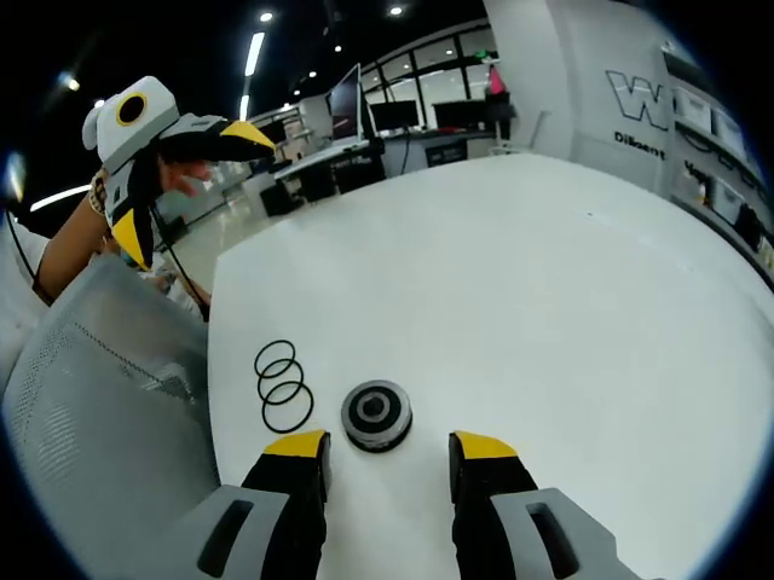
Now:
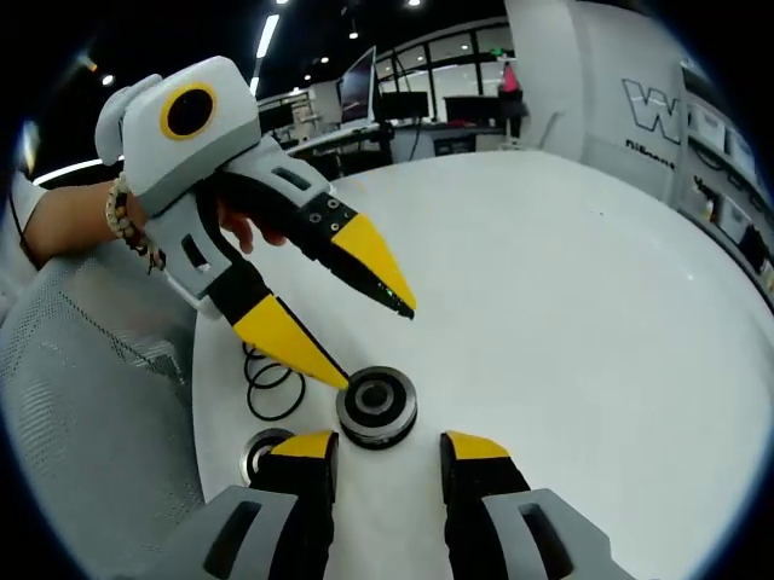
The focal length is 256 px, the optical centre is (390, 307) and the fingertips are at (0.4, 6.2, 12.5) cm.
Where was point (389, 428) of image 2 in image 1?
[388, 432]
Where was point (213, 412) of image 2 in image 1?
[229, 429]
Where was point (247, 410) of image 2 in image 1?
[263, 425]
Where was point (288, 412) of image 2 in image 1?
[299, 425]
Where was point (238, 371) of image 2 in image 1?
[252, 390]
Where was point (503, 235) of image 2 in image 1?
[493, 246]
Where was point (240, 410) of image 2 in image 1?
[256, 425]
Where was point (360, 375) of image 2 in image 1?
[360, 388]
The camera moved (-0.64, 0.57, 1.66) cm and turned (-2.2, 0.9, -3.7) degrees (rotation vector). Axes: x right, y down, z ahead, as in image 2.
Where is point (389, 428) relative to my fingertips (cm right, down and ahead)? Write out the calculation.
In image 1: (388, 432)
Lens distortion: small
With the camera's turn undone = (388, 432) rotated by (2.2, -0.9, 3.7) degrees = (376, 420)
Parallax in x = 376 − 389 = -13 px
Pixels from centre = 376 − 390 = -14 px
Depth = (focal length × move right − pixels from centre × move ahead) / parallax = (256 × (-0.64) − (-14) × 1.66) / (-13) = (-163.84 − (-23.24)) / (-13) = -140.6 / (-13) = 10.8 cm
Right of the camera ≈ 0.0 cm
Down from the camera ≈ 5.5 cm
From the fingertips = (right, down, depth) − fingertips = (0.0, 5.5, 10.8) − (0.4, 6.2, 12.5) = (-0.4, -0.7, -1.7) cm
Between the fingers? yes
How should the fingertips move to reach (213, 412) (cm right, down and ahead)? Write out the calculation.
In image 1: (229, 429)
Lens distortion: too large to triangulate
Depth by eye ≈ 13.9 cm
Right of the camera ≈ -12.6 cm
Down from the camera ≈ 7.5 cm
From the fingertips = (right, down, depth) − fingertips = (-12.6, 7.5, 13.9) − (0.4, 6.2, 12.5) = (-13.0, 1.3, 1.4) cm
Between the fingers? no
